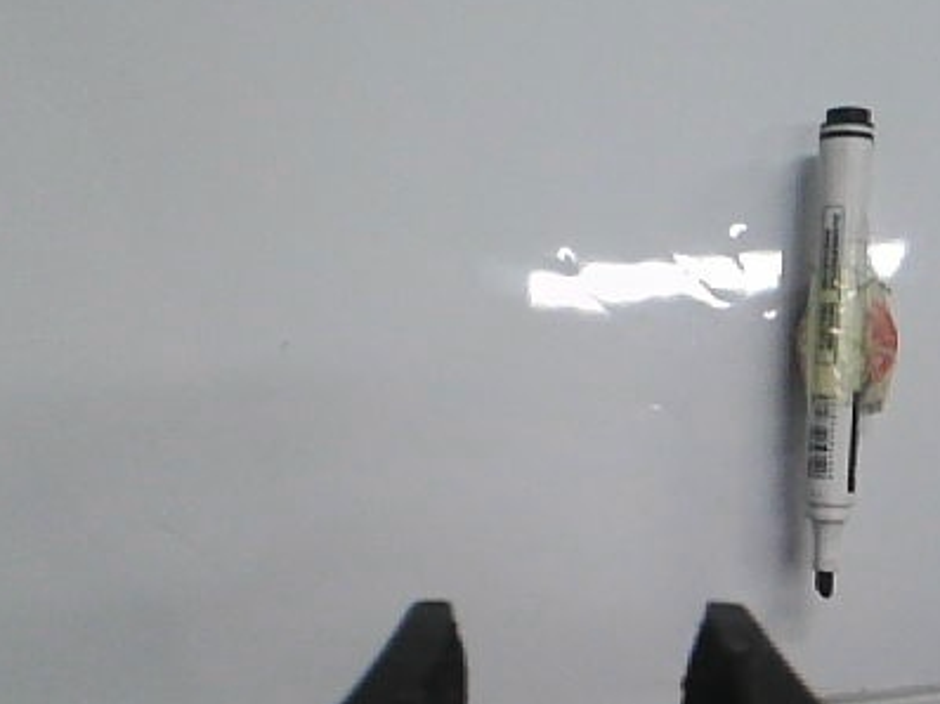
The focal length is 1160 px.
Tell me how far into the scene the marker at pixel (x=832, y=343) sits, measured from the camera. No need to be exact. 33 centimetres
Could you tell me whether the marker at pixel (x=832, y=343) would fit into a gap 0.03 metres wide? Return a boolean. True
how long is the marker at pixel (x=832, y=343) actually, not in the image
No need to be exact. 14 centimetres
